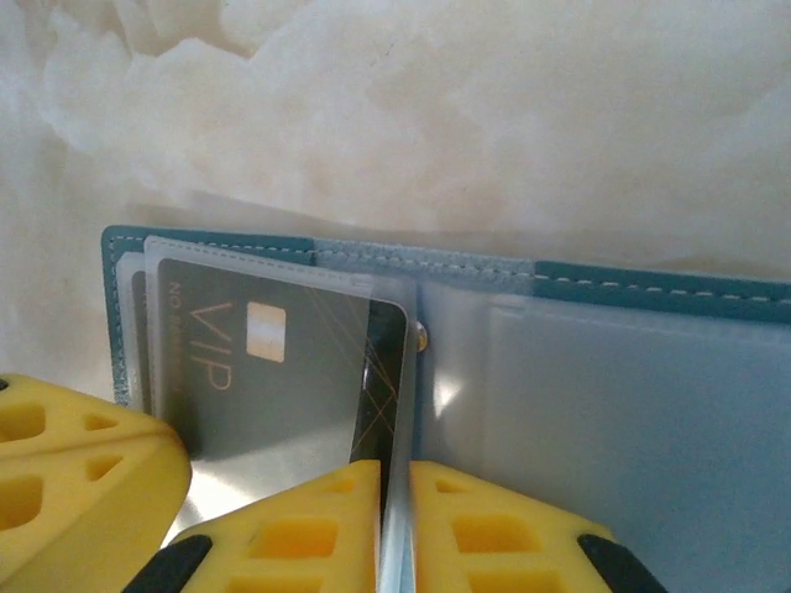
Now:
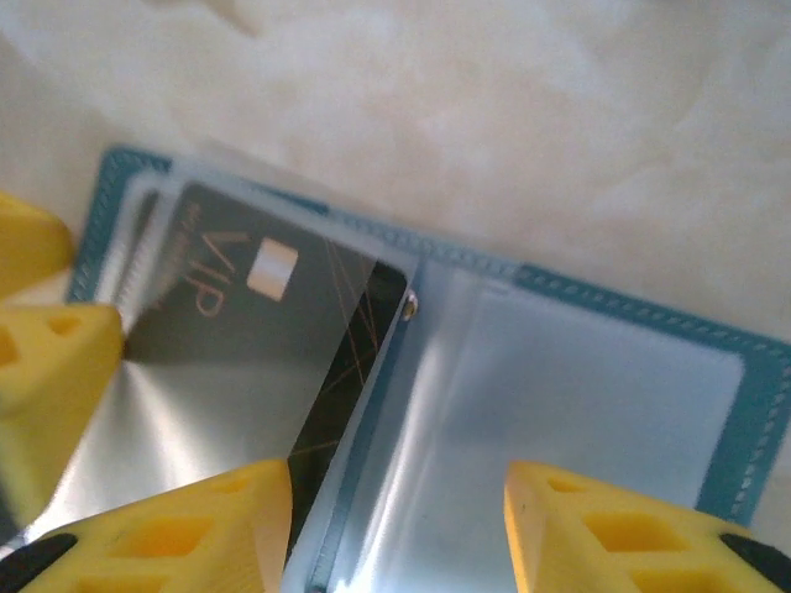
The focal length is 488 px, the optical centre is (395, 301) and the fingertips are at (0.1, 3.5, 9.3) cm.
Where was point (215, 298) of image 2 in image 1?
[224, 372]
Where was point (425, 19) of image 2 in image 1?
out of view
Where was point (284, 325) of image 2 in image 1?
[297, 386]
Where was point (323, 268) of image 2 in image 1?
[314, 321]
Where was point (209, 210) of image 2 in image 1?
[189, 286]
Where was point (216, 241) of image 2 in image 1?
[206, 316]
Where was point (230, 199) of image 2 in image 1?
[203, 270]
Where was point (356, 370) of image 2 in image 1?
[381, 419]
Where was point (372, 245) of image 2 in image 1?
[360, 283]
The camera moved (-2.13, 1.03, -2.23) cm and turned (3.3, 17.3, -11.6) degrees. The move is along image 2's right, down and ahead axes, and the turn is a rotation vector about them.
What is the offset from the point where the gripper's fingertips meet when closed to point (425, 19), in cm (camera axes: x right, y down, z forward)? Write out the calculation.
Same point in image 1: out of view, so can't triangulate
Estimated depth ≈ 10.4 cm
Right of the camera = (x - centre x) * depth / focal length = (425 - 395) * 10.4 / 488 = 0.6 cm
Down from the camera = (y - centre y) * depth / focal length = (19 - 301) * 10.4 / 488 = -6.0 cm
Offset = (right, down, depth) - fingertips = (0.6, -6.0, 10.4) - (0.1, 3.5, 9.3) = (0.5, -9.5, 1.1) cm
Is that point where the fingertips would close? no
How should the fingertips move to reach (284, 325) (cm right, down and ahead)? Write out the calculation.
Same point in image 1: (297, 386)
Lens distortion: small
Corrected for the turn = (297, 386) rotated by (-3.3, -17.3, 11.6) degrees = (106, 387)
Shift in x = 106 - 284 = -178 px
Pixels from centre = 106 - 395 = -289 px
Depth = (focal length * move right - pixels from centre * move ahead) / shift = (488 * (-2.13) - (-289) * (-2.23)) / (-178) = (-1039.44 - 644.47) / (-178) = -1683.91 / (-178) = 9.5 cm
Right of the camera = (x - centre x) * depth / focal length = (284 - 395) * 9.5 / 488 = -2.2 cm
Down from the camera = (y - centre y) * depth / focal length = (325 - 301) * 9.5 / 488 = 0.5 cm
Offset = (right, down, depth) - fingertips = (-2.2, 0.5, 9.5) - (0.1, 3.5, 9.3) = (-2.3, -3.0, 0.2) cm
Is that point where the fingertips would close? no
